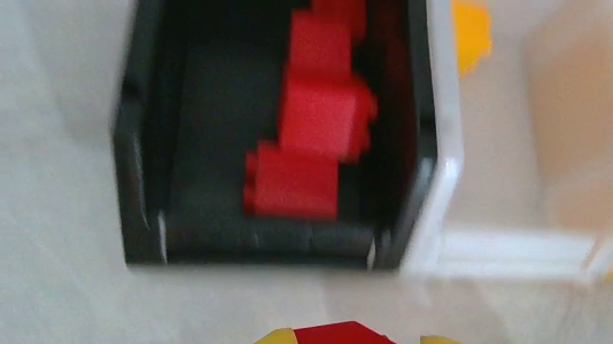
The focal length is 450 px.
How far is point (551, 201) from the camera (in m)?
0.280
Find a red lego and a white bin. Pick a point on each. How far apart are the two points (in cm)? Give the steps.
Red lego: pixel (287, 184), depth ≈ 20.8 cm
White bin: pixel (549, 126), depth ≈ 28.6 cm
Gap across the image ≈ 15.8 cm
Depth gap = 28.6 − 20.8 = 7.8 cm
Total distance = √(gap across the image² + depth gap²) = √(15.8² + 7.8²) = 17.6 cm
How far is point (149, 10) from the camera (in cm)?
16.6
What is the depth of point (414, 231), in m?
0.201
